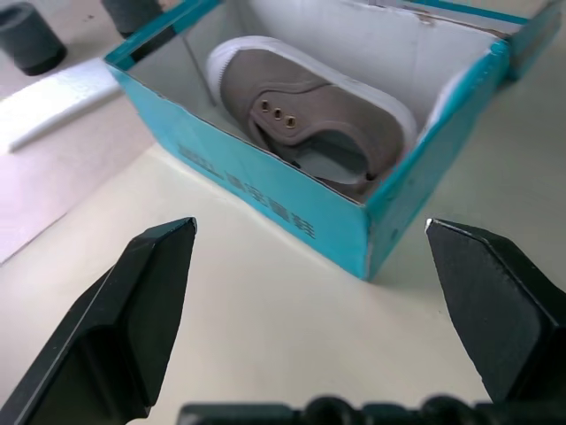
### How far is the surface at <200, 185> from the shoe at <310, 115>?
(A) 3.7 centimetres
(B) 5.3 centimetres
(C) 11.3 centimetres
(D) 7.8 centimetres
(C)

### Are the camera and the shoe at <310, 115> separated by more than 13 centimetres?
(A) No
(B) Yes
(B)

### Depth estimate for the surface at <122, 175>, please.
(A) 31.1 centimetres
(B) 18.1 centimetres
(A)

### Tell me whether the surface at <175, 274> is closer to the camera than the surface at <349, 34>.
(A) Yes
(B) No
(A)

